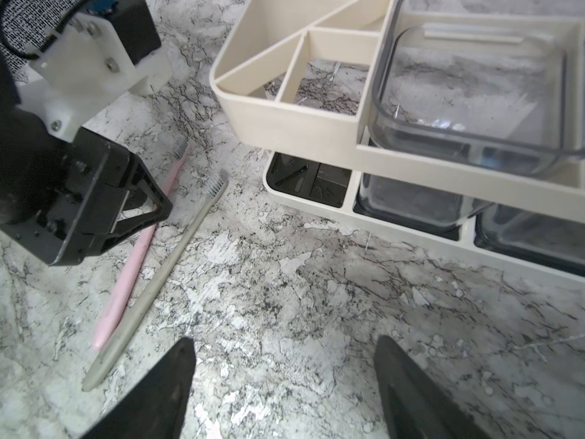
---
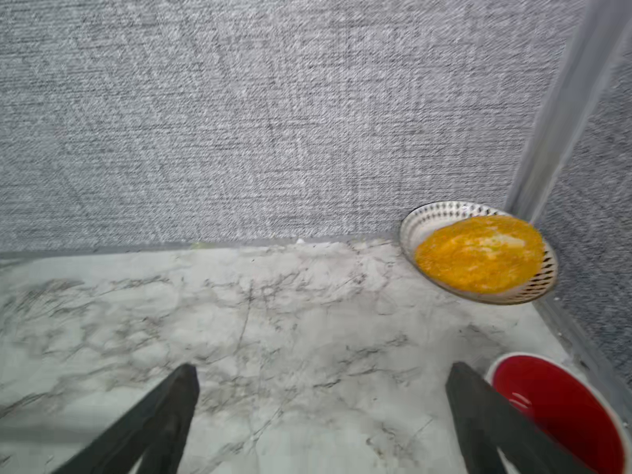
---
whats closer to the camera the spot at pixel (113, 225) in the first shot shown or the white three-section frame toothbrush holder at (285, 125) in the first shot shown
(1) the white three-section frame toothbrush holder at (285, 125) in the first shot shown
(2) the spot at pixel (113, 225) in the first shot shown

1

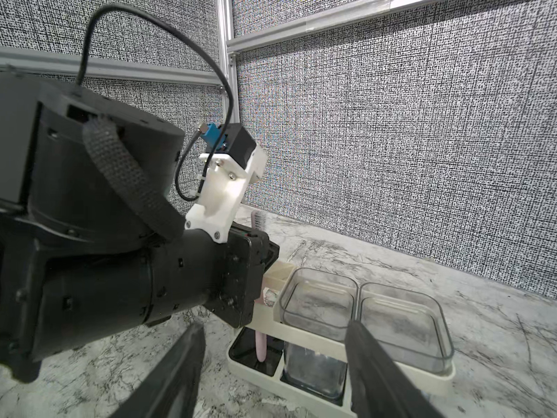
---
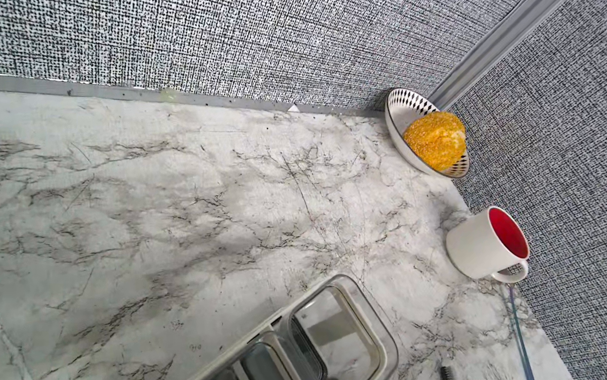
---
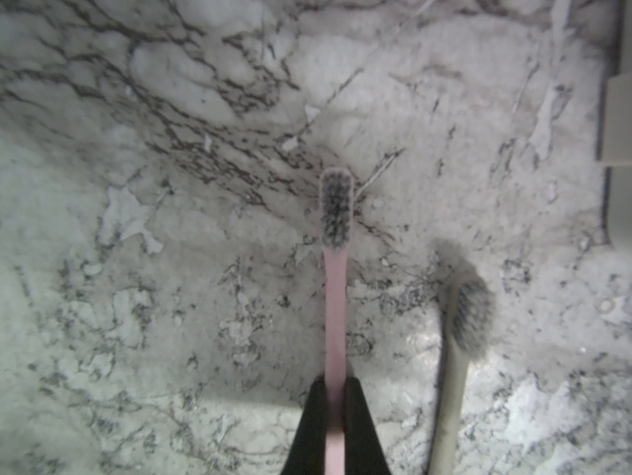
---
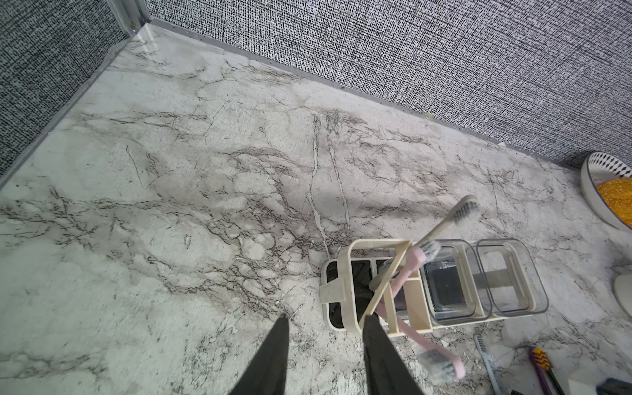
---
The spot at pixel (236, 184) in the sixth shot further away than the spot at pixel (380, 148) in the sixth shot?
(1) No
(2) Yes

1

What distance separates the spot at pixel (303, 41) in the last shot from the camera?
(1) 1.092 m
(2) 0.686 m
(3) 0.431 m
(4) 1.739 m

3

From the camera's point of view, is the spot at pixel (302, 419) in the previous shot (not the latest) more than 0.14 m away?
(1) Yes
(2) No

2

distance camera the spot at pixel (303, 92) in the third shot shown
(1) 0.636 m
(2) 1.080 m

1

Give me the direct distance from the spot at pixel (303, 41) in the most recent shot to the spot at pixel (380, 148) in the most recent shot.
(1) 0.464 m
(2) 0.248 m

2

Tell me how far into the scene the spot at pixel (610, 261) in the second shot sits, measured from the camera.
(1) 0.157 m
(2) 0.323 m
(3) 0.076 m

2

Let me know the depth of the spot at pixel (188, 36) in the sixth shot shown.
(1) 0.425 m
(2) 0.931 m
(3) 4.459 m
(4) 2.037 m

1

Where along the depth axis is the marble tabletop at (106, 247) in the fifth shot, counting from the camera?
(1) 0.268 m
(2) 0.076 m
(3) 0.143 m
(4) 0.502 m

2

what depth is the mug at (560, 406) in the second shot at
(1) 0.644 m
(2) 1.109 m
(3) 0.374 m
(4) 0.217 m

4

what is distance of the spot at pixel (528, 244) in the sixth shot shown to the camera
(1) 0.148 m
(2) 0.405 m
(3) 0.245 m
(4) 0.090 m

2

